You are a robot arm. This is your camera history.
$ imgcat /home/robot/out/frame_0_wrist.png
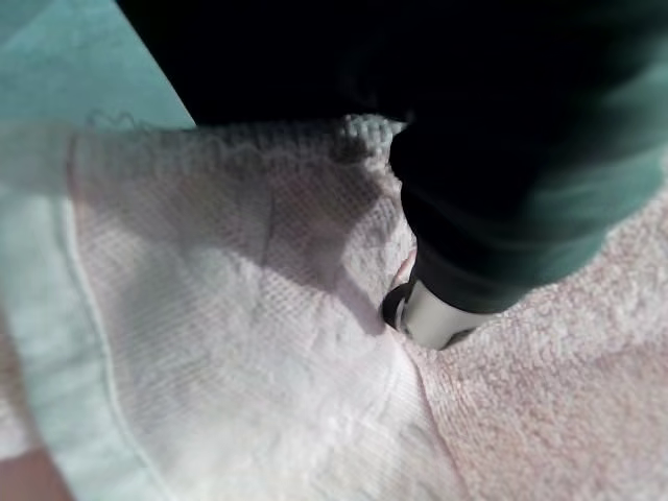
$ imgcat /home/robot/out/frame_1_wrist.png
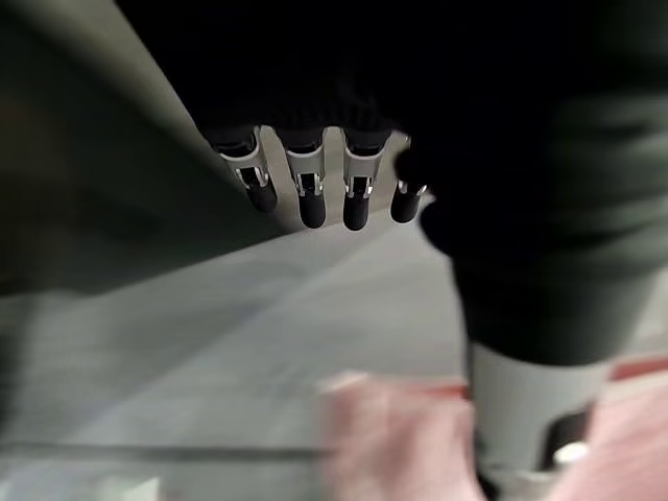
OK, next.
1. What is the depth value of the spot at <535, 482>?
about 0.104 meters
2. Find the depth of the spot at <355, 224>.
about 0.185 meters
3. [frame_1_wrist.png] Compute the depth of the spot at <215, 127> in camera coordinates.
about 0.089 meters
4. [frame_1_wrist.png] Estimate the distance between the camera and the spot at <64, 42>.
about 0.127 meters
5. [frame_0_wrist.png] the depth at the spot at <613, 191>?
about 0.049 meters
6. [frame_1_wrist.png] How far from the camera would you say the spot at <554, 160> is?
about 0.050 meters
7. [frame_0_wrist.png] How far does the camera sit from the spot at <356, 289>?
about 0.130 meters
